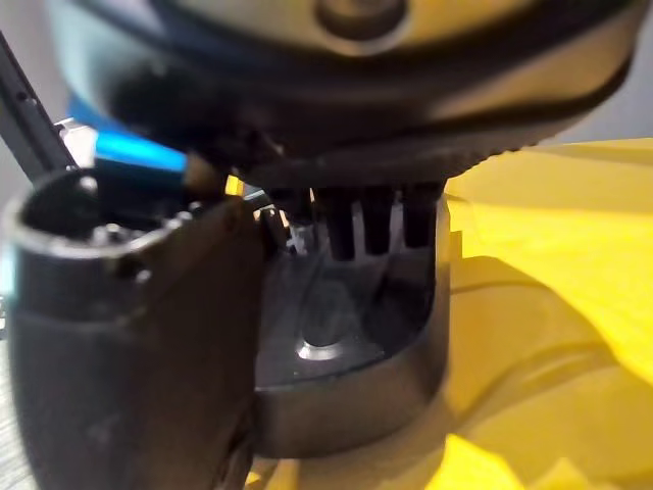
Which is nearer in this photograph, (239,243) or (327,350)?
(239,243)

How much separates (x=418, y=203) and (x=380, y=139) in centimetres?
6.7

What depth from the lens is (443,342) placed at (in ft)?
0.369

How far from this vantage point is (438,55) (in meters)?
0.044

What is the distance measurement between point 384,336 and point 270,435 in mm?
52

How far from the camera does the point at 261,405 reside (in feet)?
0.278

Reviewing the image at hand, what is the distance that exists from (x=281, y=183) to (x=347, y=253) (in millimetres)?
69

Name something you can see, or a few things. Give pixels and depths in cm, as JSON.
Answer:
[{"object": "housing", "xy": [337, 347], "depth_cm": 11.9}]

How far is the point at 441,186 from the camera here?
109 millimetres

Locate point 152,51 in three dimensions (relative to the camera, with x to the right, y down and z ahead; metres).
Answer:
(-0.025, -0.028, 0.043)

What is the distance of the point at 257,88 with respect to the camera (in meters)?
0.047

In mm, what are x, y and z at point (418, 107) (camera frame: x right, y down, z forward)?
(14, -23, 50)

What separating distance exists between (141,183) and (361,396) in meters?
0.077

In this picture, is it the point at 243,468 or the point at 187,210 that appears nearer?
the point at 187,210

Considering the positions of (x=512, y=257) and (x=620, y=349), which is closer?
(x=620, y=349)

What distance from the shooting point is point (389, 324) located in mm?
123

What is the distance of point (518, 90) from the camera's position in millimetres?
49

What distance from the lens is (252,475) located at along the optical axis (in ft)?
0.365
